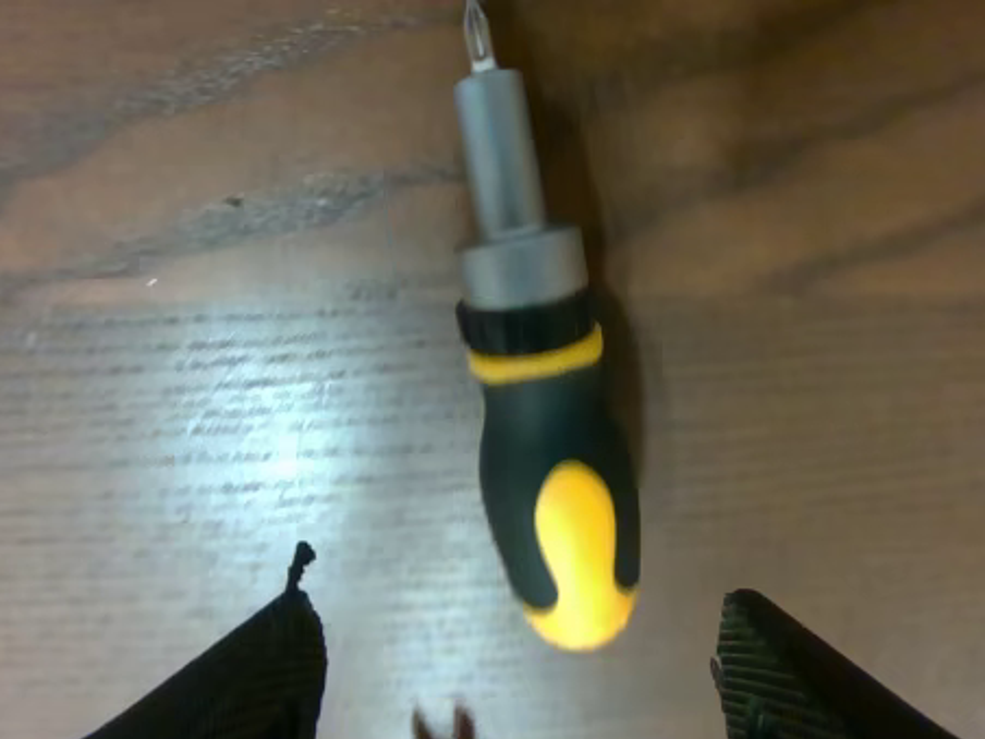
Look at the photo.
Prompt: Looking at this frame, how far are the fingertips from the screwdriver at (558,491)? Use a full sentence.
Response: The separation between the fingertips and the screwdriver measures 3.4 cm.

